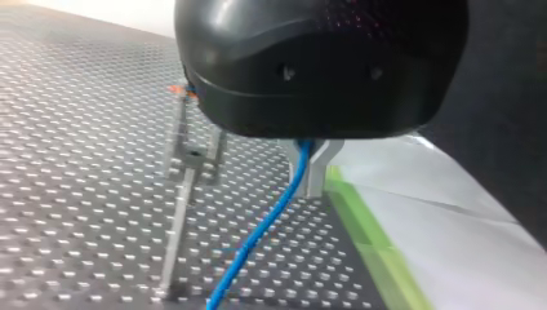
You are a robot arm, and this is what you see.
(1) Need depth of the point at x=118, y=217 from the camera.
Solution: 34.3 centimetres
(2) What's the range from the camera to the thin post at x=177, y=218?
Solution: 25.8 centimetres
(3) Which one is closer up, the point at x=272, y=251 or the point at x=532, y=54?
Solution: The point at x=272, y=251
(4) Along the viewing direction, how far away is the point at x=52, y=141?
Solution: 40.2 centimetres
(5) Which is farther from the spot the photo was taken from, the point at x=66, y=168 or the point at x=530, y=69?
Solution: The point at x=530, y=69
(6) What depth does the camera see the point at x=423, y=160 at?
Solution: 71.9 centimetres
